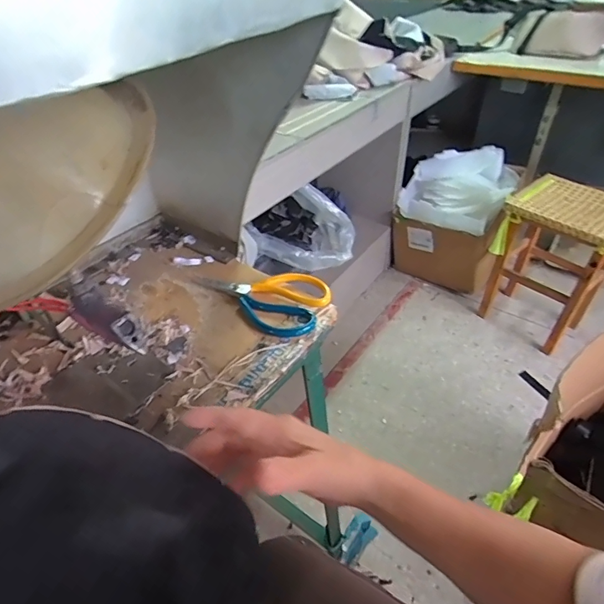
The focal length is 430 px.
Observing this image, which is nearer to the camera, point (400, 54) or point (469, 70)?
point (400, 54)

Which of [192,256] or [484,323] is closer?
[192,256]

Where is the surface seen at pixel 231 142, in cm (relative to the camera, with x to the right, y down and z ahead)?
(-8.7, -19.5, 53.1)

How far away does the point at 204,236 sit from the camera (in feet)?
2.179

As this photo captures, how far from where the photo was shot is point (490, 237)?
63.63 inches

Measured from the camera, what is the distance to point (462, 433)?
130.0cm

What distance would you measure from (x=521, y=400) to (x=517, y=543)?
3.783ft

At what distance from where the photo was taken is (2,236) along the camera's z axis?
10.82 inches

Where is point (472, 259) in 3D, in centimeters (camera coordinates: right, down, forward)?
(65.9, -16.6, 168.6)

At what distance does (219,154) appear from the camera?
55.6 cm

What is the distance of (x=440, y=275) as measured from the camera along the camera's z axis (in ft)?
5.912

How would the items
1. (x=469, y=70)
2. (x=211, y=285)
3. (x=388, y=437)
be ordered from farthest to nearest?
(x=469, y=70), (x=388, y=437), (x=211, y=285)

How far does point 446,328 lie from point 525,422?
45.9 cm

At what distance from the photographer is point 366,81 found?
1.368 m

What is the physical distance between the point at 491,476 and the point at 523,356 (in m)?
0.482

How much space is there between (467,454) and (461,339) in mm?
479

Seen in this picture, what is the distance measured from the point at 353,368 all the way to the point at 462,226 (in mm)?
646

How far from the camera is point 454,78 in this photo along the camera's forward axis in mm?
1675

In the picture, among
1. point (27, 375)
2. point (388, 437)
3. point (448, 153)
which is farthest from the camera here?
point (448, 153)

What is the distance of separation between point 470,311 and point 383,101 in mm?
841

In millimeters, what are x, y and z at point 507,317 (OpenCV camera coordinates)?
(792, 61, 1689)

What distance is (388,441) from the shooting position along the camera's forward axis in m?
1.263

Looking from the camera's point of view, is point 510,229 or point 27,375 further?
point 510,229
